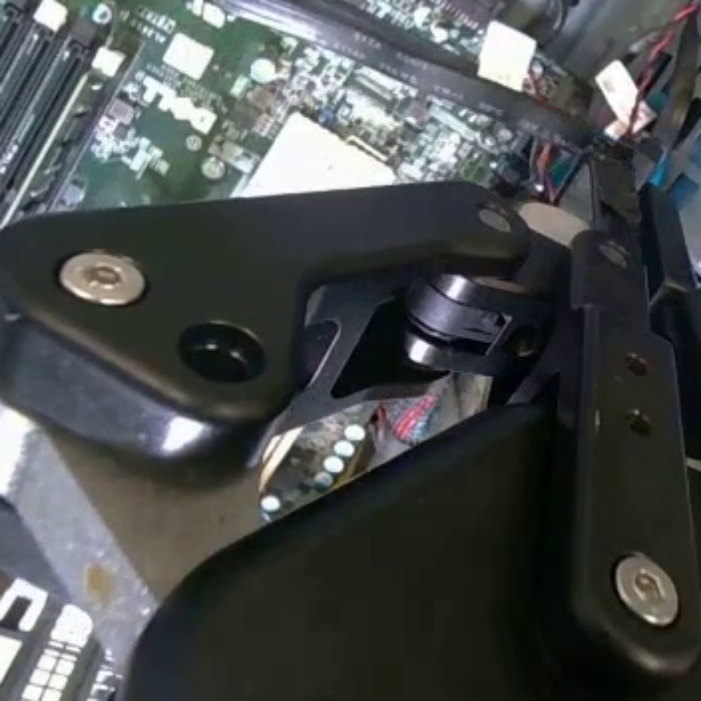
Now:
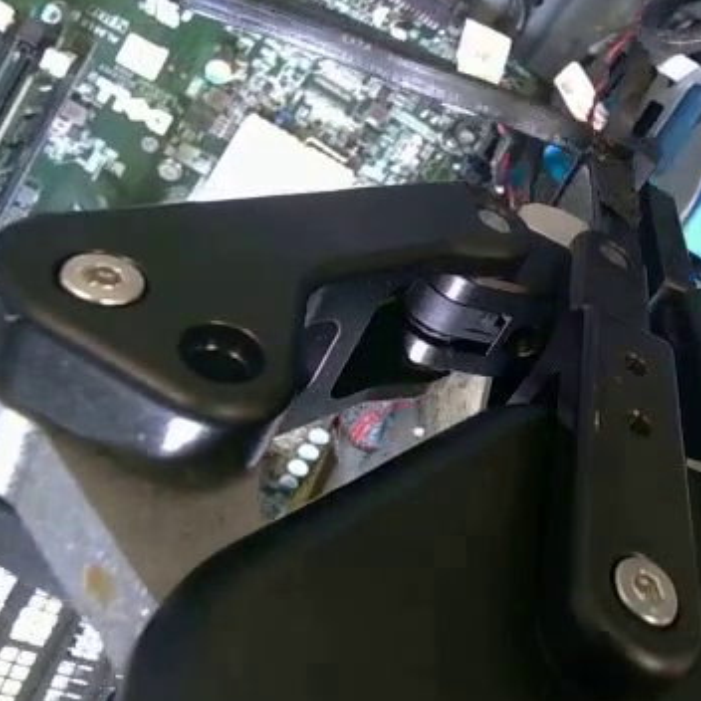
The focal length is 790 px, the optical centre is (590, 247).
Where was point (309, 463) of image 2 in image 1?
[345, 459]
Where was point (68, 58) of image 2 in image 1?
[118, 57]
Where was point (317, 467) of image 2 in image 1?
[352, 463]
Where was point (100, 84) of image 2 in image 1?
[147, 83]
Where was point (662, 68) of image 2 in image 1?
out of view
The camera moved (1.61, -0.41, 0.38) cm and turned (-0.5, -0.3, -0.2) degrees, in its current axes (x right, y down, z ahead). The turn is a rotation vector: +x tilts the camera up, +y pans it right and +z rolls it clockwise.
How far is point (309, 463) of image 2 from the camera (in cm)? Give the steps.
Same point in image 1: (345, 459)
Lens distortion: small
Corrected for the turn = (345, 459) rotated by (0.5, 0.3, 0.2) degrees = (349, 450)
Parallax in x = 349 - 309 = 40 px
Pixels from centre = 349 - 590 = -241 px
Depth = (focal length × move right - pixels from centre × move ahead) / parallax = (790 × 1.61 - (-241) × 0.38) / 40 = (1271.9 - (-91.58)) / 40 = 1363.48 / 40 = 34.1 cm
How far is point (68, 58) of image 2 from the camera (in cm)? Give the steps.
Same point in image 1: (118, 57)
Lens distortion: small
Corrected for the turn = (118, 57) rotated by (0.5, 0.3, 0.2) degrees = (123, 49)
Parallax in x = 123 - 68 = 55 px
Pixels from centre = 123 - 590 = -467 px
Depth = (focal length × move right - pixels from centre × move ahead) / parallax = (790 × 1.61 - (-467) × 0.38) / 55 = (1271.9 - (-177.46)) / 55 = 1449.36 / 55 = 26.4 cm
